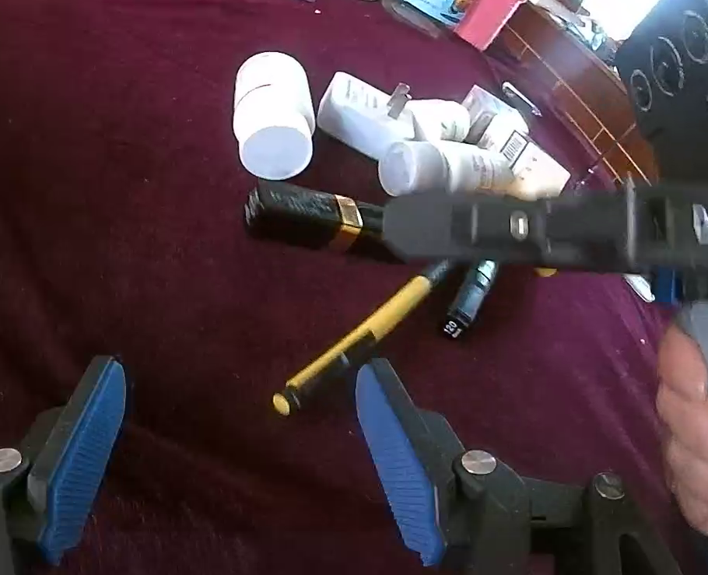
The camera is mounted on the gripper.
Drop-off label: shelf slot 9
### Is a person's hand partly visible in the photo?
Yes, part of a hand shows at the right edge.

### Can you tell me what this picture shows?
A gripper with blue pads reaches over a dark maroon cloth where white bottles, small boxes and several pen-like and tube-like items lie, with another dark device and part of a hand at the right.

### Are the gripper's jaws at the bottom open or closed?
Open

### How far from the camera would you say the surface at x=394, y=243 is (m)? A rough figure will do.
Approx. 0.14 m.

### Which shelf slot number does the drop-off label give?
Slot 9

